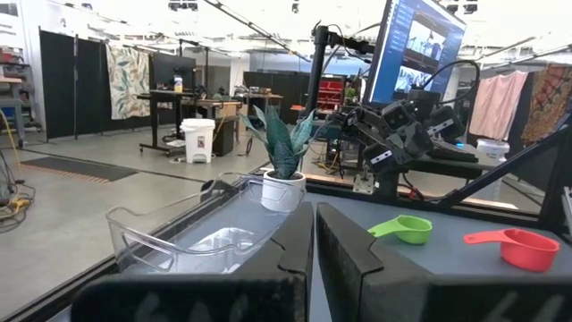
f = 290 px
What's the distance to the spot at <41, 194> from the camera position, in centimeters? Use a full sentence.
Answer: The spot at <41, 194> has a depth from the camera of 269.3 cm.
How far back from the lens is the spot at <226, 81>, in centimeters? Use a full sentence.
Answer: In camera coordinates, the spot at <226, 81> has a depth of 551.1 cm.
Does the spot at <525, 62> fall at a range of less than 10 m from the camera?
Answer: Yep.
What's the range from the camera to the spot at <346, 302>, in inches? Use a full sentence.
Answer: From the viewpoint of this photo, the spot at <346, 302> is 2.7 in away.
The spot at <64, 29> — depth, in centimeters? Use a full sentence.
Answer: In this image, the depth of the spot at <64, 29> is roughly 452.2 cm.
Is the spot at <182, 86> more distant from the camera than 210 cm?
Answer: Yep.
